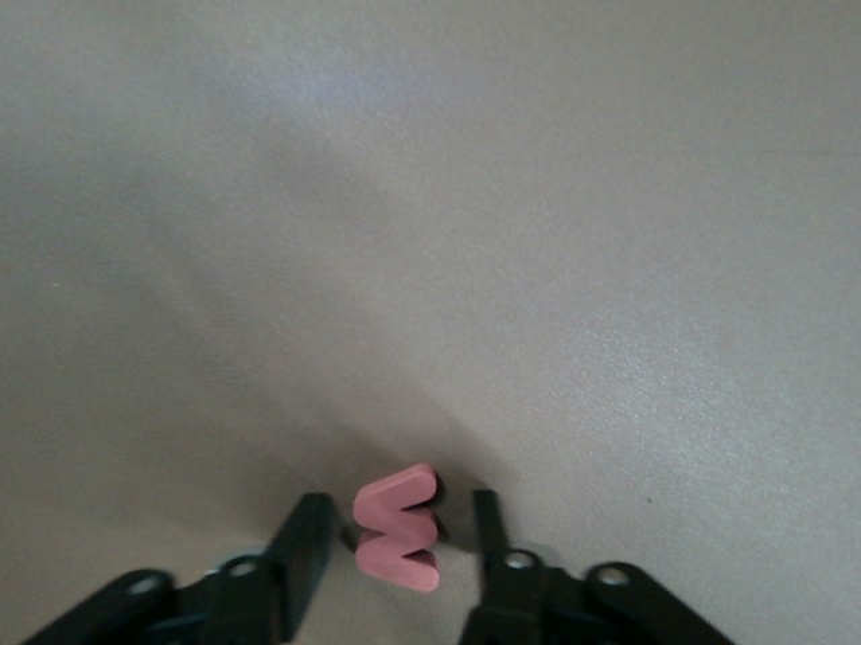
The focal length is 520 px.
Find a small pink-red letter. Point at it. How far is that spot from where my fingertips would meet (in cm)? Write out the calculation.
Where the fingertips would meet: pixel (399, 514), depth ≈ 16.4 cm
Small pink-red letter: pixel (397, 528), depth ≈ 14.9 cm
Ahead = object depth − fingertip depth = 14.9 − 16.4 = -1.5 cm
Right of the fingertips ≈ 0.0 cm
Down from the fingertips ≈ -0.1 cm
Distance = √(ahead² + right² + down²) = √((-1.5)² + 0.0² + (-0.1)²) = 1.5 cm
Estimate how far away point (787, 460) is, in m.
0.157
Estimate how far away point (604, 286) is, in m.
0.153
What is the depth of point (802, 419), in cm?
15.6
